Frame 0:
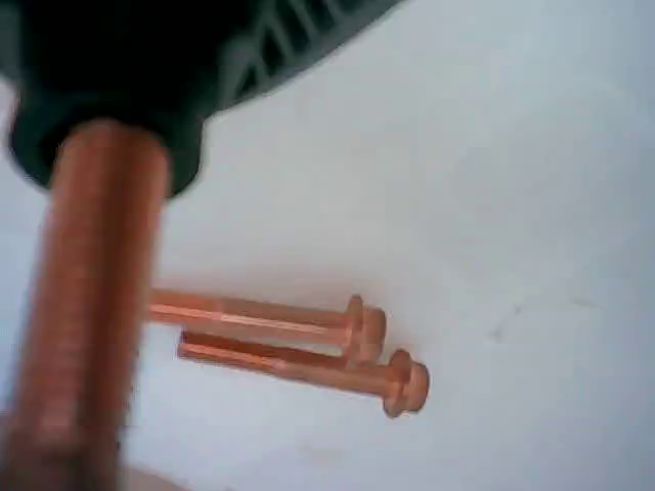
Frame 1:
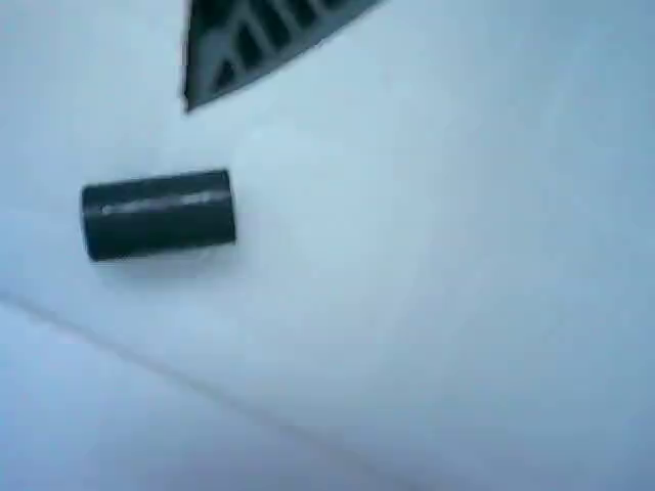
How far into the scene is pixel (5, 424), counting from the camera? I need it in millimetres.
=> I'd say 243 millimetres.
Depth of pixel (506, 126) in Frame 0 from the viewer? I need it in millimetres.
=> It's roughly 200 millimetres from the lens.
